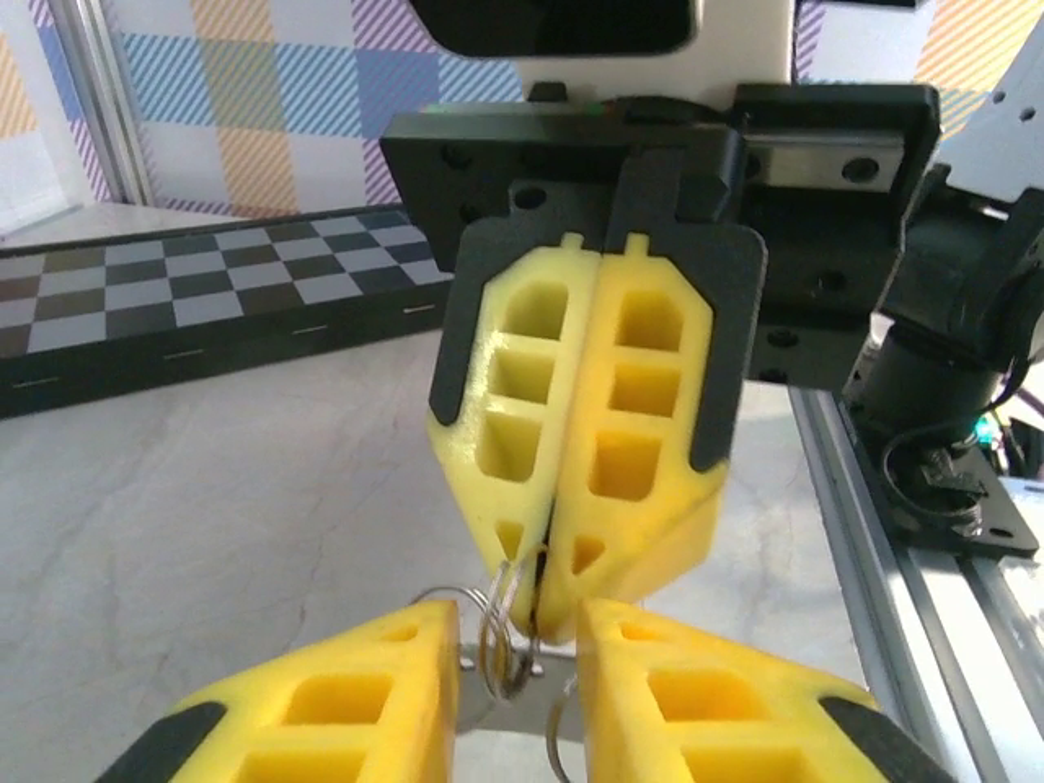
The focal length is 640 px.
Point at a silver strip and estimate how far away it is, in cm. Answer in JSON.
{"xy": [118, 162], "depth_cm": 73.1}
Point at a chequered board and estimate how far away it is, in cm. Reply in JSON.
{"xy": [85, 294], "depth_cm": 42.8}
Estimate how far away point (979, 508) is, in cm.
32.9
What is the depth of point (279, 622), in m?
0.271
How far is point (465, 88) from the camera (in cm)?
64.1
